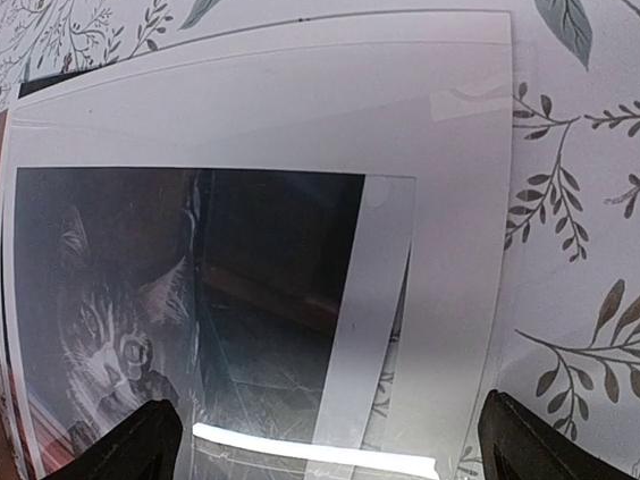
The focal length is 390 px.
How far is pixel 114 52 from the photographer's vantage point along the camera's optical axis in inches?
6.18

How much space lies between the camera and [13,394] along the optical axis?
0.785 feet

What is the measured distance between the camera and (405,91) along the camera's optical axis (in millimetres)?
101

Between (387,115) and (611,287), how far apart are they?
0.256 ft

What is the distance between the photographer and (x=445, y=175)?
9.8 centimetres

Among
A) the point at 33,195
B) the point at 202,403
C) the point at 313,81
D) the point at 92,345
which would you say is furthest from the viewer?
the point at 33,195

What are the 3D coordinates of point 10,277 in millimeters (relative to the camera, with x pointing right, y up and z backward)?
(-223, -29, -217)

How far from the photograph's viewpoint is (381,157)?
0.346ft

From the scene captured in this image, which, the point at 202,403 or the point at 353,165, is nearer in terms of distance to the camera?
the point at 353,165

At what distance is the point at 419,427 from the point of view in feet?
0.340

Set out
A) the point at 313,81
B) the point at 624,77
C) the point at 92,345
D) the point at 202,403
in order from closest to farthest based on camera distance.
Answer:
the point at 624,77 → the point at 313,81 → the point at 202,403 → the point at 92,345

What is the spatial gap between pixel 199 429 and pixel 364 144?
125 millimetres

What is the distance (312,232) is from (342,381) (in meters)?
0.047

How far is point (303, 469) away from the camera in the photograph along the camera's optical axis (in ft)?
0.395

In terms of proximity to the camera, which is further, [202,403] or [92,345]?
[92,345]

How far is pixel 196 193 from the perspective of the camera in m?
0.133

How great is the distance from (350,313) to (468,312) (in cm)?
3.4

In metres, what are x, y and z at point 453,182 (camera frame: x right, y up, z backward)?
(0.035, 0.015, -0.098)

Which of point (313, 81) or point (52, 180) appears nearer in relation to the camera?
point (313, 81)

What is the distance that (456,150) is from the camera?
3.81 inches

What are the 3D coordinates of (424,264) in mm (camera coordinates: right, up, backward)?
(28, -7, -102)

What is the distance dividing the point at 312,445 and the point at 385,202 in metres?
0.083

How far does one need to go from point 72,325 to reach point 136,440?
13.3 cm
